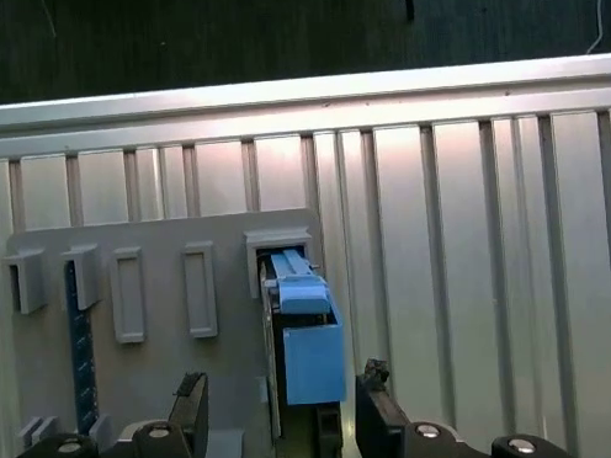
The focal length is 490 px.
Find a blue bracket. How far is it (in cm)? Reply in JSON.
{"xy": [313, 346], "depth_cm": 16.7}
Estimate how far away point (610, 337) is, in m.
0.320
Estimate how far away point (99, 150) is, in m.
0.327
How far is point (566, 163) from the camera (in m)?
0.322
